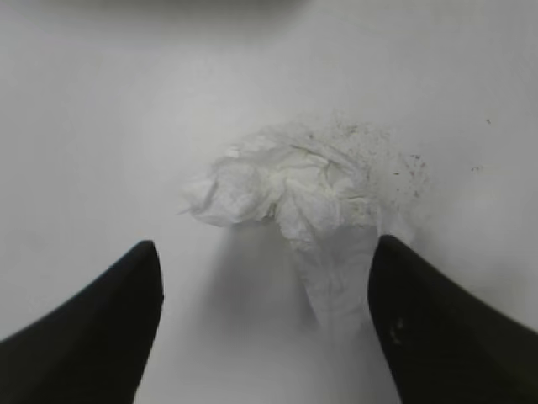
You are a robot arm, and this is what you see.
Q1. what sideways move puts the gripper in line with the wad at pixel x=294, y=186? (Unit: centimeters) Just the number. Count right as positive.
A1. 1.3

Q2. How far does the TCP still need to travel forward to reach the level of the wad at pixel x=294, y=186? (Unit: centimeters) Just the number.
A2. 5.5

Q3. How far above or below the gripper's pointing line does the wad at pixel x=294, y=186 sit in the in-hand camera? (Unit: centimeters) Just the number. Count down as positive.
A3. -0.3

